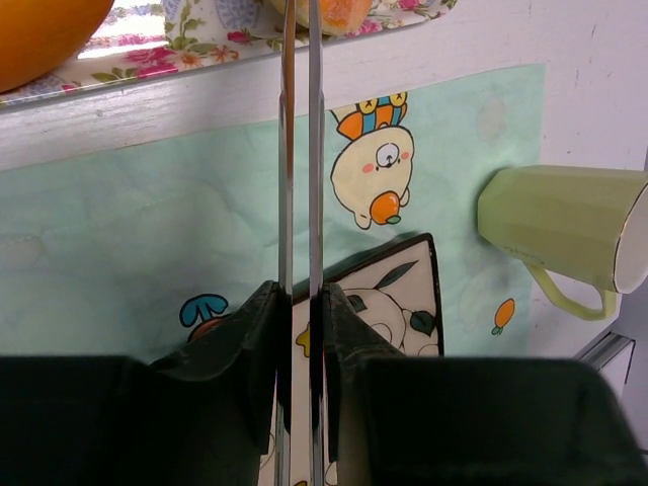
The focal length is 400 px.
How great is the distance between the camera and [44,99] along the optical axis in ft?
0.524

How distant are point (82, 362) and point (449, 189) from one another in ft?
1.009

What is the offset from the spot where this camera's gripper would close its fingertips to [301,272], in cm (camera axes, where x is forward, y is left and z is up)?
(10.0, 0.4, 0.0)

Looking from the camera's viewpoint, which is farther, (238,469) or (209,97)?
(209,97)

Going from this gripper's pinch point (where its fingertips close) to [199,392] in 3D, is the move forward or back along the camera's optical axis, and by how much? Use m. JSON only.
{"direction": "back", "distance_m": 0.092}

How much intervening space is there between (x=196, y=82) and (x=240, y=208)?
0.066 metres

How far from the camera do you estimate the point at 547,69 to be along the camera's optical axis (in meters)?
0.340

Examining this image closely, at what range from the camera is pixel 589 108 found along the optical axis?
0.396 meters

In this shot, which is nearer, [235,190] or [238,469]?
[238,469]

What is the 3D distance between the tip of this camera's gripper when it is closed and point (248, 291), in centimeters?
9.3

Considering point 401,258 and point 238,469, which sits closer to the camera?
point 238,469

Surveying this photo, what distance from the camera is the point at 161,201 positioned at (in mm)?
195

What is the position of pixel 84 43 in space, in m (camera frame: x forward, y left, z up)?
(0.148, 0.088, 0.077)

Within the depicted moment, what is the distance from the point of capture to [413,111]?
269 millimetres

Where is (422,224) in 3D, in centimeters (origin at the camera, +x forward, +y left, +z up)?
(30.4, -8.1, 1.7)

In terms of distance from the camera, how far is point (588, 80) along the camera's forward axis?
381 mm

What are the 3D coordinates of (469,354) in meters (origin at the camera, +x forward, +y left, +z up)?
(0.393, -0.152, -0.107)

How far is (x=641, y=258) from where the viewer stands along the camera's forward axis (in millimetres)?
291

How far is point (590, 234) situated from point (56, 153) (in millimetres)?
301

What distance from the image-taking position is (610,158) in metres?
0.448

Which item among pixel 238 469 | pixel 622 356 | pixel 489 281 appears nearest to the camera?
pixel 238 469

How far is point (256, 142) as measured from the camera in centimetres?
21.4

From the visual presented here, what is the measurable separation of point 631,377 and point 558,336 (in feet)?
1.023

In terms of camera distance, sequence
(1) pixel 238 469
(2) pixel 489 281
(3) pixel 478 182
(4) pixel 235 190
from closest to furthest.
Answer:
(1) pixel 238 469 → (4) pixel 235 190 → (3) pixel 478 182 → (2) pixel 489 281

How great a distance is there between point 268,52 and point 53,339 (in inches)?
6.75

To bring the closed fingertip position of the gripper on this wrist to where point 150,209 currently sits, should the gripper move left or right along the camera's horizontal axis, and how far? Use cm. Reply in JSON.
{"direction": "left", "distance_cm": 7.5}
